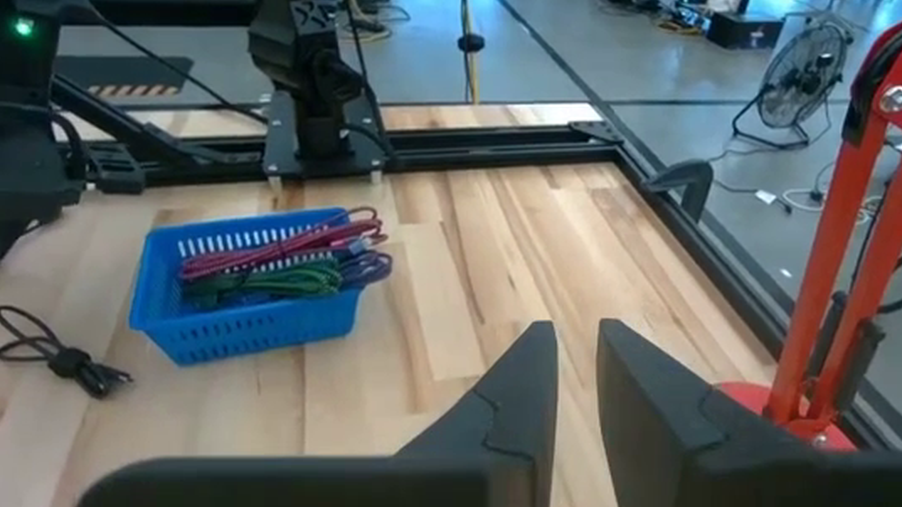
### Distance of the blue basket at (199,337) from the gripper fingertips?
From the fingertips, the distance to the blue basket at (199,337) comes to 36.7 cm.

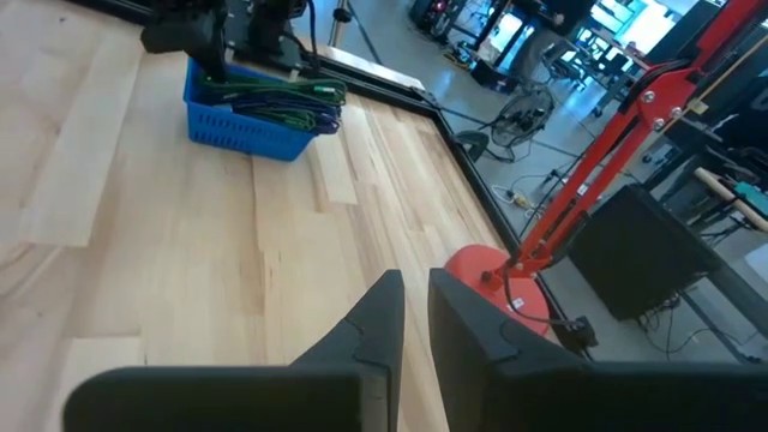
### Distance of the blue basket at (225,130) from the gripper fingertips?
From the fingertips, the distance to the blue basket at (225,130) comes to 39.2 cm.

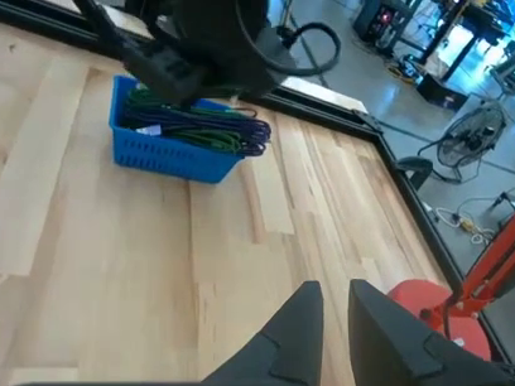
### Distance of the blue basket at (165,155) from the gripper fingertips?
From the fingertips, the distance to the blue basket at (165,155) comes to 39.5 cm.

